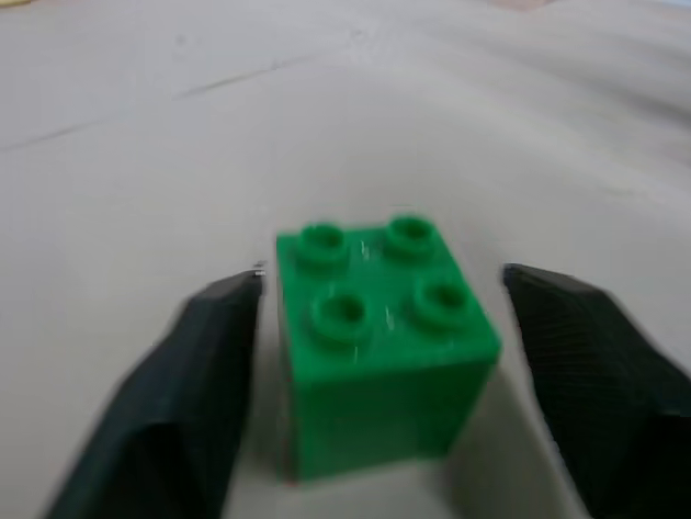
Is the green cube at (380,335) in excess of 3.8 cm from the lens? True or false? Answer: True
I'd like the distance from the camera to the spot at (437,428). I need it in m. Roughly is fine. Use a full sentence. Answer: Looking through the camera, the spot at (437,428) is about 0.08 m away.
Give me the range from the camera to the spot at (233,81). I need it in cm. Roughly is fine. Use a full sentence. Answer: The spot at (233,81) appears at a camera distance of 23 cm.
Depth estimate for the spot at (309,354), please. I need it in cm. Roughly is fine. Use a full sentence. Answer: The distance from the camera to the spot at (309,354) is 7 cm.
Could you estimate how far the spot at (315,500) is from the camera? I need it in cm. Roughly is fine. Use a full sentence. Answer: The z-distance from the camera to the spot at (315,500) is 8 cm.
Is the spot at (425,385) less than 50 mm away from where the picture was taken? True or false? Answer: False
